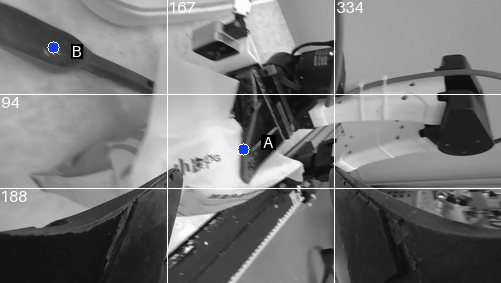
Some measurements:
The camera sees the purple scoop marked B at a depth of 34 centimeters.
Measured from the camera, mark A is 28 centimeters away.
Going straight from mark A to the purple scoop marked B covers 30 centimeters.
